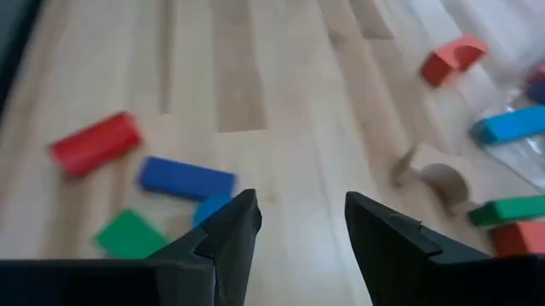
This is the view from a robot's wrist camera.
* **the red wooden cylinder located at (103, 141) breadth:** 2.9 cm
* **camera-to-green block located at (504, 211) distance:** 20.9 cm
* **the red wooden cylinder located at (103, 141) camera distance:** 21.4 cm
